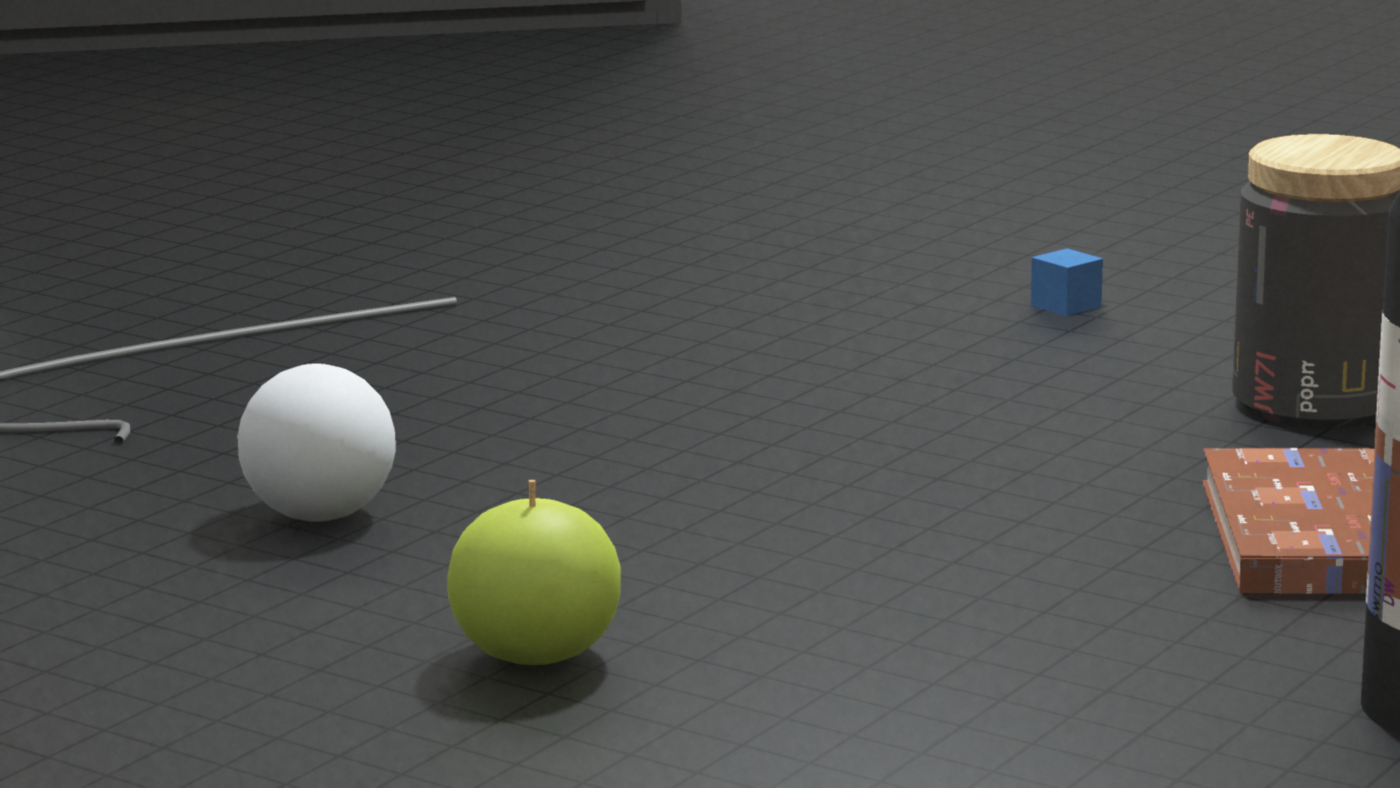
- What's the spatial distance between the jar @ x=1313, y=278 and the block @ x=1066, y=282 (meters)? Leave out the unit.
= 0.22
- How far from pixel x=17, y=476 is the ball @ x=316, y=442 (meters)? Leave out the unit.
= 0.17
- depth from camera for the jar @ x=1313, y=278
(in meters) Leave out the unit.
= 1.53
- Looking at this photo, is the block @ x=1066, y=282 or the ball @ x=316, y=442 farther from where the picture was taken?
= block
